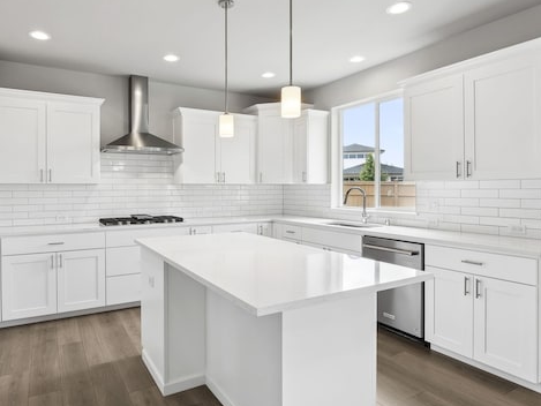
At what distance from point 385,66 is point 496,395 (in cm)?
318

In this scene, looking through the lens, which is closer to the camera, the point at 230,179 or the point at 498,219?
the point at 498,219

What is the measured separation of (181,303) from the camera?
237cm

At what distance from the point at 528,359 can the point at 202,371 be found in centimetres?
212

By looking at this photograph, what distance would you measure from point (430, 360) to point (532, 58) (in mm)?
2312

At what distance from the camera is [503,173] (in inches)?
116

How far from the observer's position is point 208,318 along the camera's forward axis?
2432 millimetres

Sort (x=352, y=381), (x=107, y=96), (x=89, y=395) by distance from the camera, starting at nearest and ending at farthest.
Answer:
(x=352, y=381)
(x=89, y=395)
(x=107, y=96)

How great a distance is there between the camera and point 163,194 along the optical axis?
471 centimetres

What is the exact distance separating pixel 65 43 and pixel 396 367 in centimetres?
395

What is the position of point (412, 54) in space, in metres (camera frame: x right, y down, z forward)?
(1.42, -1.51, 3.89)

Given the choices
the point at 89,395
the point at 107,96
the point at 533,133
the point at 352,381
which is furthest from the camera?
the point at 107,96

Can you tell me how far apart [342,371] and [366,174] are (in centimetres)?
311

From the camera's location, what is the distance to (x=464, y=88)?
3.14m

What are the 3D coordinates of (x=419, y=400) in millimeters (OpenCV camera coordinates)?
(907, 1225, 2427)

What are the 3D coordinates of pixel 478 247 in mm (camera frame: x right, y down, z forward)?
(1460, 313, 2812)

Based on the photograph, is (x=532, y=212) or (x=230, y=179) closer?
(x=532, y=212)

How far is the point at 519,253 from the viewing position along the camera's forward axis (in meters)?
2.60

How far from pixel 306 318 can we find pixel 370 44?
2899 millimetres

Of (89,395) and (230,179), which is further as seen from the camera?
(230,179)

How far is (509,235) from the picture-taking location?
3.20m

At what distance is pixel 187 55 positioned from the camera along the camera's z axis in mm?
3733

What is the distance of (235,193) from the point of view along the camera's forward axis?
5.36 metres
